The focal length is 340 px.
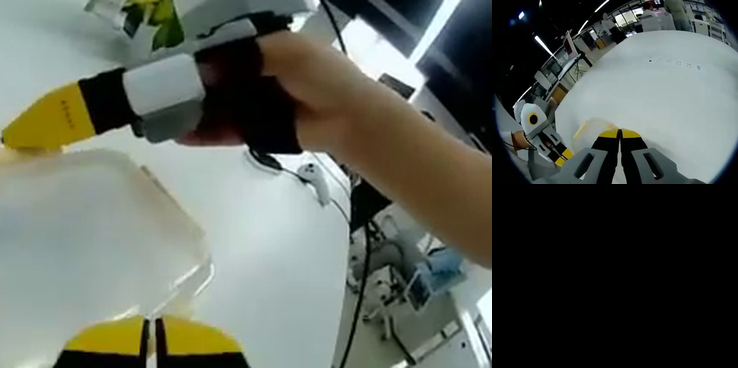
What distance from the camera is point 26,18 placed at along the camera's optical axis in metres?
0.435

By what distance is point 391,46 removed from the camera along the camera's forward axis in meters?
4.579

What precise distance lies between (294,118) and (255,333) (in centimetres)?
20.8

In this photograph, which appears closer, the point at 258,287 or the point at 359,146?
the point at 359,146

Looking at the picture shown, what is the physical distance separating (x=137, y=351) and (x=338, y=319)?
0.428 m

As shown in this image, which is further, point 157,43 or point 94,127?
point 157,43

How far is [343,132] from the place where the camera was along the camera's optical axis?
0.608 feet

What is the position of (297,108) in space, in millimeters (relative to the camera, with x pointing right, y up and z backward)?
(30, 41, -185)

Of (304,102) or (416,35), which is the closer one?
(304,102)

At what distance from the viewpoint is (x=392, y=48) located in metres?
4.576

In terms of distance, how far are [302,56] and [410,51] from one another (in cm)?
532.8

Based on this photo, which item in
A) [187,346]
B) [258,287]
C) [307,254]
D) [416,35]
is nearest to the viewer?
[187,346]

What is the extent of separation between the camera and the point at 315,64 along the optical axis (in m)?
0.165

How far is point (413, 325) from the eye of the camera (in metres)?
3.245

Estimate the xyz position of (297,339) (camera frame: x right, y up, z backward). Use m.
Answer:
(0.066, -0.169, -0.339)

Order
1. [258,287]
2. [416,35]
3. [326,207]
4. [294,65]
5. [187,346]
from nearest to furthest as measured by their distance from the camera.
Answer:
1. [187,346]
2. [294,65]
3. [258,287]
4. [326,207]
5. [416,35]

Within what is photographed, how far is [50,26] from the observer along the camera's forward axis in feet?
1.563

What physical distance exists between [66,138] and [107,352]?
93mm

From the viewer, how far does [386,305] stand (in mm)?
3357

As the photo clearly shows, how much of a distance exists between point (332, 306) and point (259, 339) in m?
0.209

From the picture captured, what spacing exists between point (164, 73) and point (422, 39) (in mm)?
5234

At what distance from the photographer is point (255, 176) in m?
0.622

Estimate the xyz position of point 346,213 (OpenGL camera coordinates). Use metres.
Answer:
(0.321, -0.093, -1.020)
